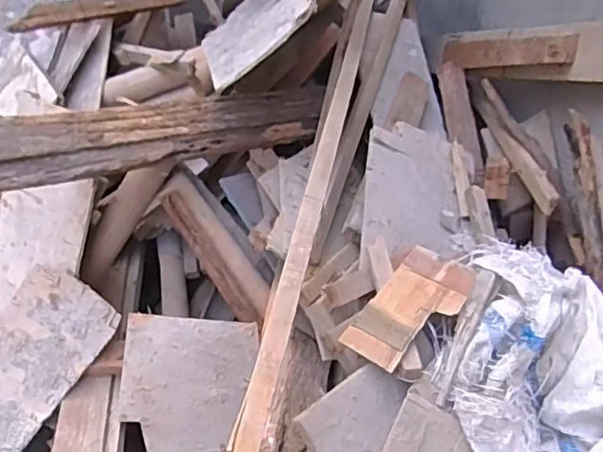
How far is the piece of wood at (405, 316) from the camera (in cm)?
83.3
